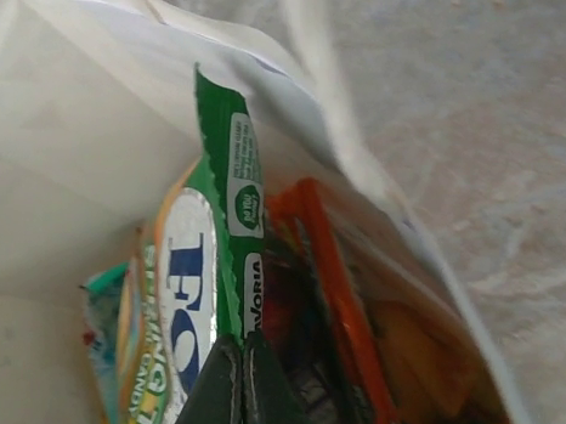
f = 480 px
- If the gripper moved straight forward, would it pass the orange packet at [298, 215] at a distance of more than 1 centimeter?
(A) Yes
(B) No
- A
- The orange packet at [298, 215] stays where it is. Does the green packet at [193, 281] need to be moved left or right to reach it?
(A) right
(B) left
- A
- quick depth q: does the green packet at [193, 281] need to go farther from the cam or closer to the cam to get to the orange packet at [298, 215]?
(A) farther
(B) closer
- A
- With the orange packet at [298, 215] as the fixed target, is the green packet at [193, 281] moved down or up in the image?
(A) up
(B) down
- A
